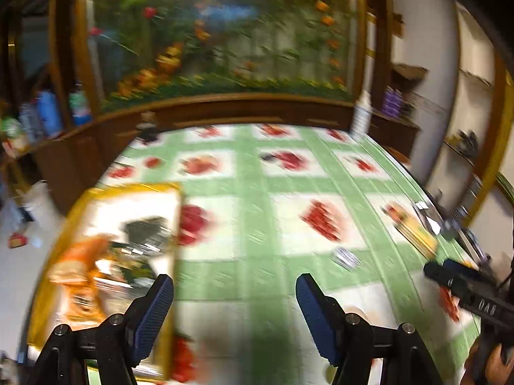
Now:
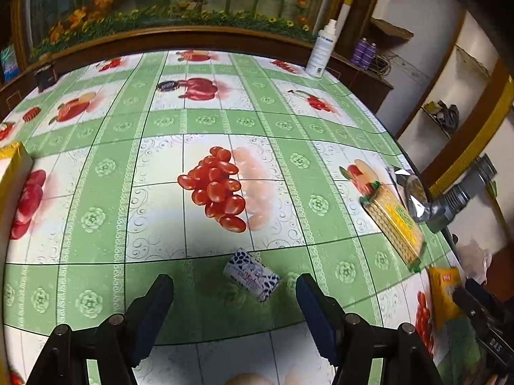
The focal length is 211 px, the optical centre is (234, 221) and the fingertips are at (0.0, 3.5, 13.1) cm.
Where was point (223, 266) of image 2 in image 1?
[332, 257]
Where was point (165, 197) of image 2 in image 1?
[295, 225]
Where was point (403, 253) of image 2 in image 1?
[424, 252]
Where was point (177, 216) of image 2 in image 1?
[305, 235]
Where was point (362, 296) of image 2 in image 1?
[401, 274]
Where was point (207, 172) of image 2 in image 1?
[313, 214]
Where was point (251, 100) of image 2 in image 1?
[324, 169]
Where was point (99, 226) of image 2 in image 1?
[262, 239]
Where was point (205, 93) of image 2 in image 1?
[294, 164]
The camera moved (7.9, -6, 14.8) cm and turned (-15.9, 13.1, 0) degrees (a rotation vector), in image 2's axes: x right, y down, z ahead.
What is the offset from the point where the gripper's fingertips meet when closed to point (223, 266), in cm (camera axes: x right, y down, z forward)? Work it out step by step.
Match in image 1: (332, 257)
Lens distortion: too large to triangulate
Estimated depth: about 14.5 cm
Right of the camera = (x - centre x) * depth / focal length = (223 - 234) * 14.5 / 211 = -0.8 cm
Down from the camera = (y - centre y) * depth / focal length = (266 - 221) * 14.5 / 211 = 3.1 cm
Offset = (right, down, depth) - fingertips = (-0.8, 3.1, 14.5) - (0.0, 3.5, 13.1) = (-0.8, -0.4, 1.4) cm
Between the fingers? maybe
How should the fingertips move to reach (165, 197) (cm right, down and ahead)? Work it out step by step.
Match in image 1: (295, 225)
Lens distortion: too large to triangulate
Estimated depth: about 16.5 cm
Right of the camera: about -5.6 cm
Down from the camera: about -2.0 cm
Offset = (right, down, depth) - fingertips = (-5.6, -2.0, 16.5) - (0.0, 3.5, 13.1) = (-5.6, -5.5, 3.4) cm
Between the fingers? no
